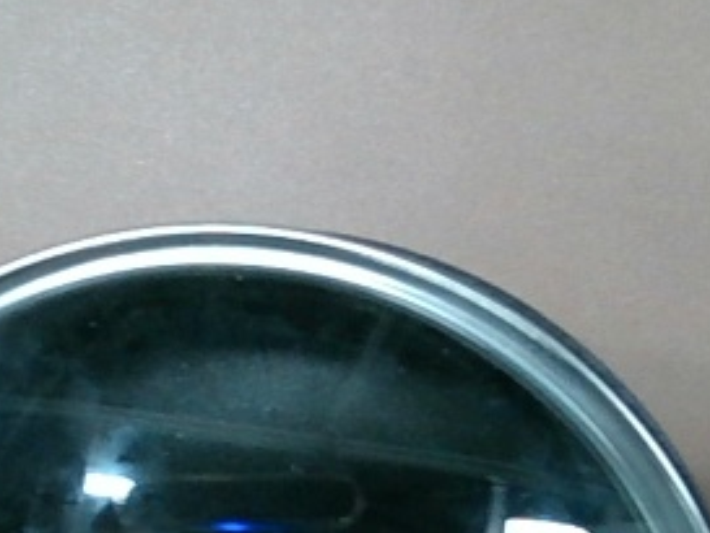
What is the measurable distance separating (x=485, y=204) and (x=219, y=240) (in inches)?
3.87

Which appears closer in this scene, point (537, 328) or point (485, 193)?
point (537, 328)

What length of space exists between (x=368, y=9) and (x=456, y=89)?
2.9 centimetres

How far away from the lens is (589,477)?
18.4 centimetres

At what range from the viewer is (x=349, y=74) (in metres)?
0.253

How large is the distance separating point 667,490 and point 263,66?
137 millimetres

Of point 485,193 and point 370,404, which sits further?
point 485,193

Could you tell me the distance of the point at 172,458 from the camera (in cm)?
18.1

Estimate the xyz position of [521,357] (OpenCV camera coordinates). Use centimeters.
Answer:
(2.9, 1.6, 18.0)

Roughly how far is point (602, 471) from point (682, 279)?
0.090 metres

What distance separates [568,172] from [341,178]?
0.182ft

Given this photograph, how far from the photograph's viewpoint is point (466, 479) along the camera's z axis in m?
0.187

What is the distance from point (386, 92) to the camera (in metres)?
0.253

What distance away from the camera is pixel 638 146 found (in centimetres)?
25.8

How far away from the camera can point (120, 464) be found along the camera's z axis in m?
0.180

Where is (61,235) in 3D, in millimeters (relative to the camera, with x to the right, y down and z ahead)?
(-73, -8, 247)

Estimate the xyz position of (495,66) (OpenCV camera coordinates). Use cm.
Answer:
(3.4, -4.8, 25.5)

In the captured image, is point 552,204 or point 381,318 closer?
point 381,318

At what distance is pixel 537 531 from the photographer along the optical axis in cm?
18.6

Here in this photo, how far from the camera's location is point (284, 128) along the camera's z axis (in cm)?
25.2

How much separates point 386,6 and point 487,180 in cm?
4.9
